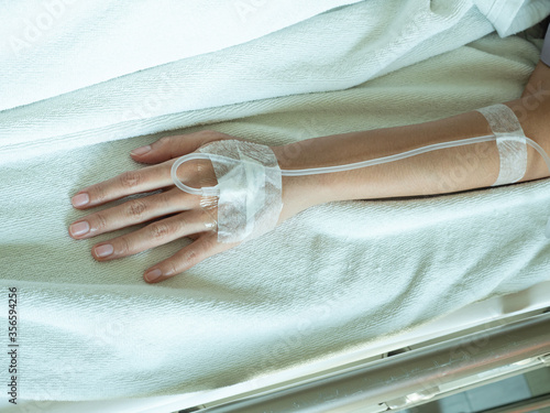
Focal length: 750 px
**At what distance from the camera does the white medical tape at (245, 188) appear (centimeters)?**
57.4 cm

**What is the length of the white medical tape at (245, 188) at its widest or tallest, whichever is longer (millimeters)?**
76 mm

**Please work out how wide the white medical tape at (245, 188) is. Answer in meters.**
0.049 m

